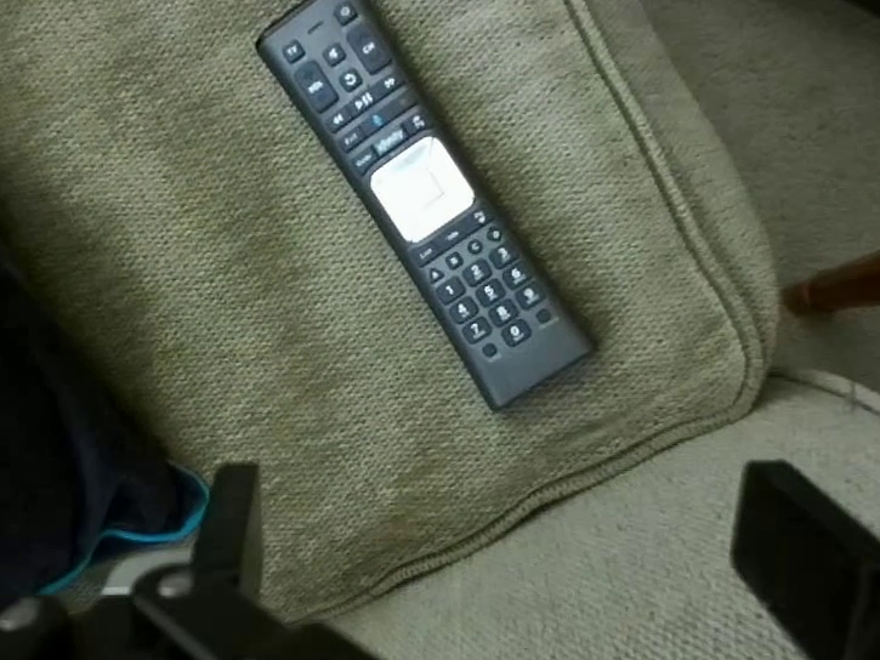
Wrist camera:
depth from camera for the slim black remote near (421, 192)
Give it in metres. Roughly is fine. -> Approximately 0.36 metres.
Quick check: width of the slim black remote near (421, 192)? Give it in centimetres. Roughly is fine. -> Approximately 4 centimetres.
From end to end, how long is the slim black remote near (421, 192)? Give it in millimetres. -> Approximately 184 millimetres.
